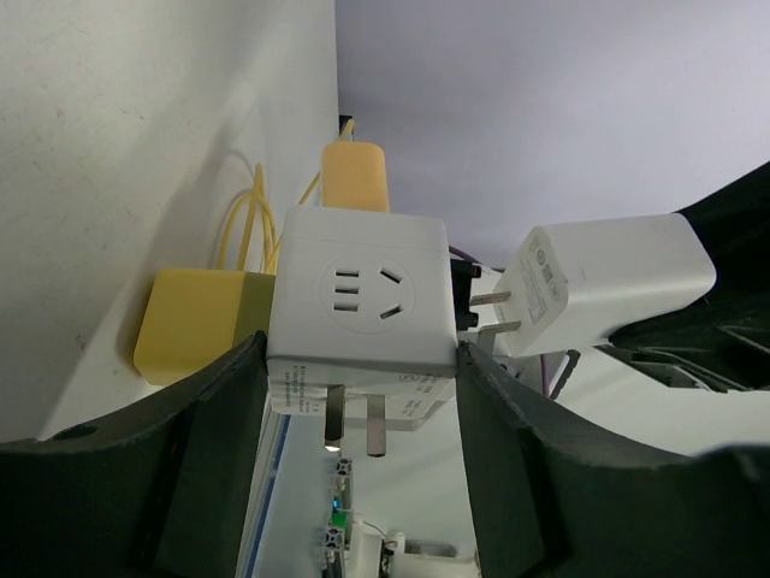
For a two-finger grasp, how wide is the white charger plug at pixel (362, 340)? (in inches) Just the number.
2.2
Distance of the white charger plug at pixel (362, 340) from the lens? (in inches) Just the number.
5.6
